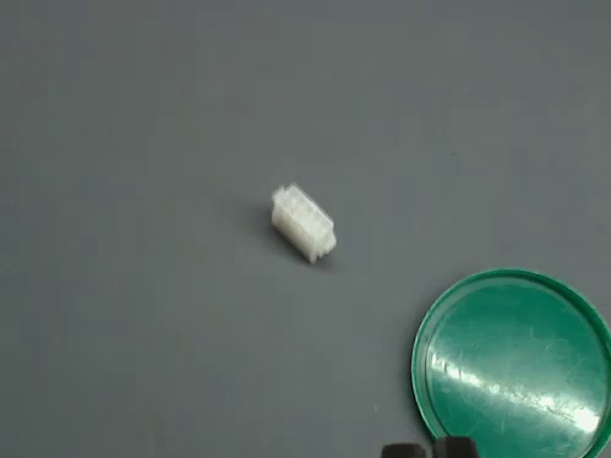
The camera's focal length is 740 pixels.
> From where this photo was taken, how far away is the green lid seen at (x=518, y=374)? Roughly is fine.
~0.30 m
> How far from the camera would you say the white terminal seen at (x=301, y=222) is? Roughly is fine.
~0.28 m
